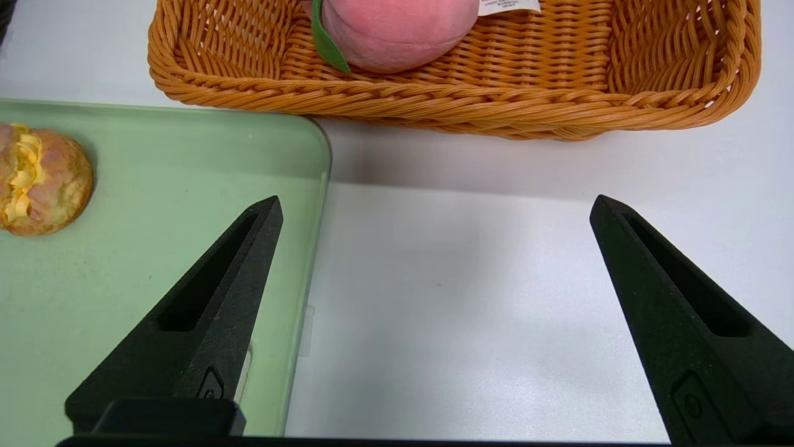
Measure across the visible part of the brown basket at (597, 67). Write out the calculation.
Physical size ≈ 28.8 cm
Opposite edges: (151, 69), (759, 69)
Size in the image = 759 − 151 = 608 px
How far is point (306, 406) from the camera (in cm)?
24.3
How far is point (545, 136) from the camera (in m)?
0.25
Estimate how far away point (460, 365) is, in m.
0.24
